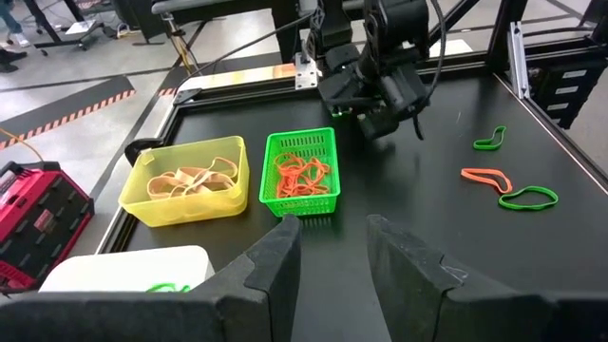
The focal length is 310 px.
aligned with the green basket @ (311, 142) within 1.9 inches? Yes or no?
no
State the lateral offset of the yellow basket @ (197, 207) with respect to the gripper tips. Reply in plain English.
The horizontal offset in the image from the tool tip to the yellow basket @ (197, 207) is 7.0 inches to the left.
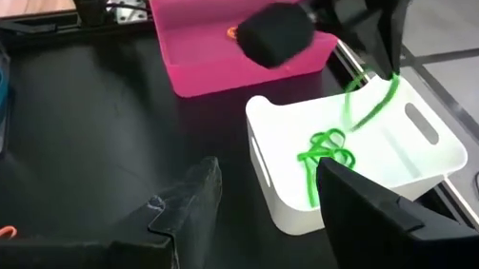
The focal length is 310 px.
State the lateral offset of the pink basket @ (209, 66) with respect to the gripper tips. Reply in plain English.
The horizontal offset in the image from the tool tip to the pink basket @ (209, 66) is 2.3 inches to the left.
